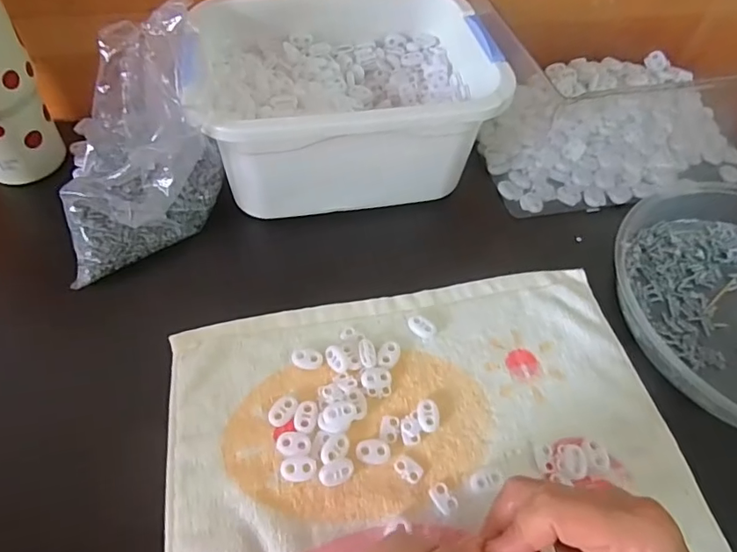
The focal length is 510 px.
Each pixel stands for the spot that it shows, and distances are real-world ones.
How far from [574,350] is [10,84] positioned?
48.9 cm

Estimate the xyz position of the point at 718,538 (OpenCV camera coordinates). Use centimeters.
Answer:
(21.5, 16.1, 32.7)

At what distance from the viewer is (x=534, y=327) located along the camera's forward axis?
0.405 m

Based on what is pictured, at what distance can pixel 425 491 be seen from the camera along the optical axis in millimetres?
328

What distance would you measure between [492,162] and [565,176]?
70 mm

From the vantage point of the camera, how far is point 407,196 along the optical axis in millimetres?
466

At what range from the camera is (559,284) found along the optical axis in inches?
16.86

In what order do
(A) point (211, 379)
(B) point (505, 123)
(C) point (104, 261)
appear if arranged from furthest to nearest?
(B) point (505, 123)
(C) point (104, 261)
(A) point (211, 379)

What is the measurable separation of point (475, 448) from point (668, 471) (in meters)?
0.125

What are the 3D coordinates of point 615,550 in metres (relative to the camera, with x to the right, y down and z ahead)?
(0.106, 0.118, 0.228)

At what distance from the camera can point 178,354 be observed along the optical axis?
14.55 inches

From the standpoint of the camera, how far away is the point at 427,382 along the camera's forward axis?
37.1 cm

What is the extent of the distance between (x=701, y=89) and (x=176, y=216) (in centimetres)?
56.5

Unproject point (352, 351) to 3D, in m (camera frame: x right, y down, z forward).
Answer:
(-0.012, 0.056, 0.379)

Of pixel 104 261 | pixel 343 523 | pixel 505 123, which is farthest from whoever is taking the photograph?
pixel 505 123

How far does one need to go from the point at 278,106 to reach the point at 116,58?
0.124 metres

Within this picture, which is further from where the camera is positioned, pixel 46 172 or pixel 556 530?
pixel 46 172

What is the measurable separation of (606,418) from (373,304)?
184 millimetres

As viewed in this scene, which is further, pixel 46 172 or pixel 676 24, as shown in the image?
pixel 676 24

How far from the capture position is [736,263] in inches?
17.99

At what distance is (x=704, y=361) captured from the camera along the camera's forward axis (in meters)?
0.397

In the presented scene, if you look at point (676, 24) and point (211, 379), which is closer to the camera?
point (211, 379)

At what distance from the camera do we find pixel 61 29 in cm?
46.1
